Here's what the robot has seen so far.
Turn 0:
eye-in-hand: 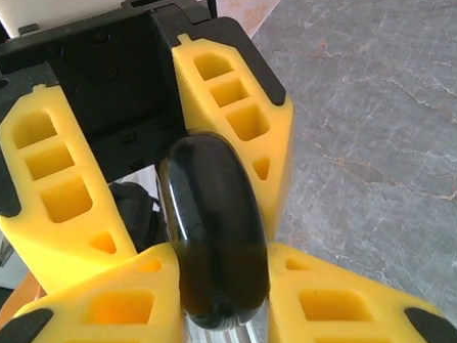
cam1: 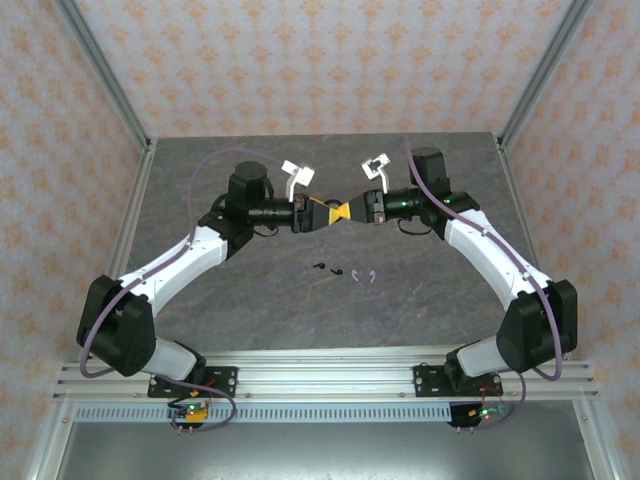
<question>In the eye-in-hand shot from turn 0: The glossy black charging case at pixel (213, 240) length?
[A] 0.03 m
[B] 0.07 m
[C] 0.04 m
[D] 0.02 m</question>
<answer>[C]</answer>
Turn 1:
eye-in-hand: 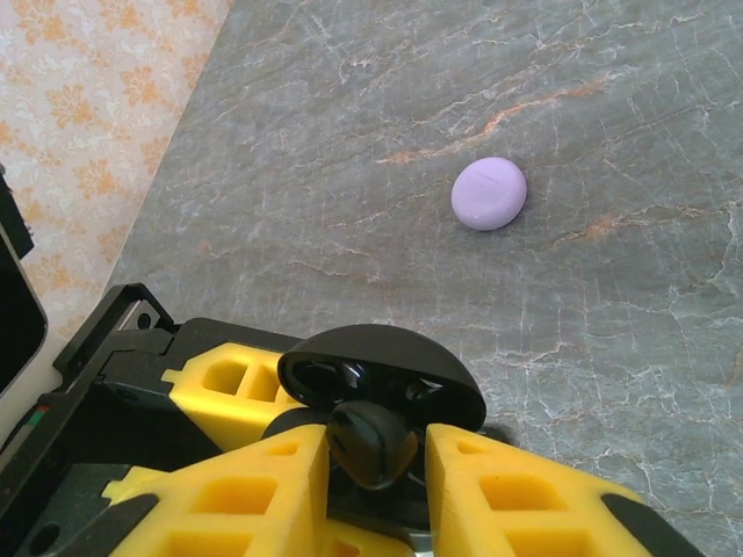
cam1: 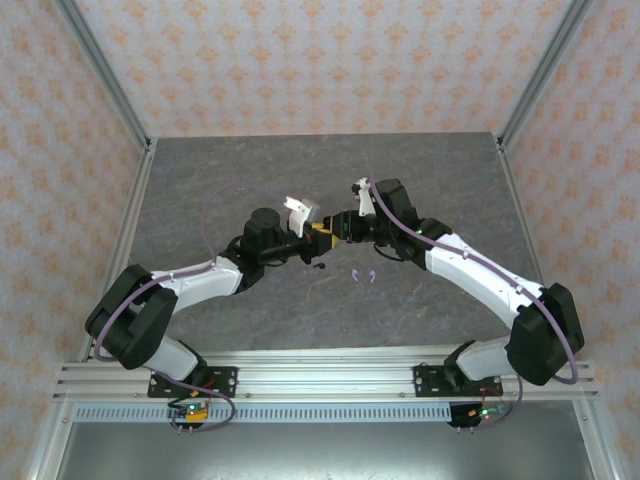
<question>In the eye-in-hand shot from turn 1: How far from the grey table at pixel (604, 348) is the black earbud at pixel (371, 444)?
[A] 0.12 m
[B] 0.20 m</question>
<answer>[B]</answer>
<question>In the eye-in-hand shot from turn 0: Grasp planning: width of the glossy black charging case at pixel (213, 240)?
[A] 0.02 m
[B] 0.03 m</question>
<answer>[A]</answer>
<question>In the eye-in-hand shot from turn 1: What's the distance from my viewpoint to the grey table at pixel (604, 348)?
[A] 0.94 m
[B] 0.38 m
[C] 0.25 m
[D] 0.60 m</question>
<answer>[C]</answer>
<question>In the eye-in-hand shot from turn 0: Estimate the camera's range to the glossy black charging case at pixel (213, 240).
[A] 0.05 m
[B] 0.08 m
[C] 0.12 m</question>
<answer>[B]</answer>
